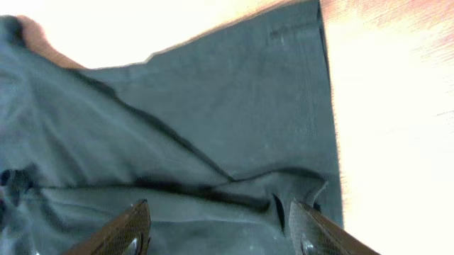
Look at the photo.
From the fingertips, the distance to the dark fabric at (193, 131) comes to 6in.
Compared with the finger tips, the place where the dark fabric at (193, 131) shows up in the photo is higher.
